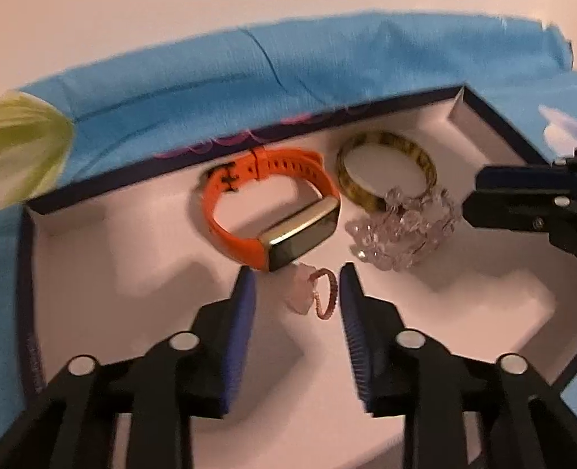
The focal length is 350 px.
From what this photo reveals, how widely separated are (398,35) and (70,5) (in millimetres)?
261

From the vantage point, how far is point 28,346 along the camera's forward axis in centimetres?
10.9

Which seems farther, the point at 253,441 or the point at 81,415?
the point at 253,441

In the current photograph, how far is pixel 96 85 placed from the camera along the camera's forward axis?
18.9cm

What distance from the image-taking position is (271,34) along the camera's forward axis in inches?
8.63

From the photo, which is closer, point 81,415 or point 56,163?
point 81,415

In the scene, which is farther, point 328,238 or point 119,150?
point 119,150

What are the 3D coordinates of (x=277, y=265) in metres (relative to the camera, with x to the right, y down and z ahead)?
(-0.005, 0.014, 0.158)

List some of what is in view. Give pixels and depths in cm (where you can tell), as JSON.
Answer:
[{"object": "tortoiseshell bangle", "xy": [386, 175]}, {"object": "clear crystal bead bracelet", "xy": [400, 229]}, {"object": "shallow white box", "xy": [112, 274], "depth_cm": 15.4}, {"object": "orange smart band", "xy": [270, 201]}]

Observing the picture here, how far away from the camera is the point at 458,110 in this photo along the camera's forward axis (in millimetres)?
227

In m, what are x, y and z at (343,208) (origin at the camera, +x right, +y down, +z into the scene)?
(0.029, -0.014, 0.184)

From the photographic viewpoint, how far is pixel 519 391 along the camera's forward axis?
0.056 metres

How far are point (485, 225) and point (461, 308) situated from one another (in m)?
0.043

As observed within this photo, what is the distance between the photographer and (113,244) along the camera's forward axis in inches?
6.43

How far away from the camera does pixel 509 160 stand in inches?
7.97

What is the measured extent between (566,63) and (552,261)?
46.6 centimetres

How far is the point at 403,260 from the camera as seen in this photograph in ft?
0.547
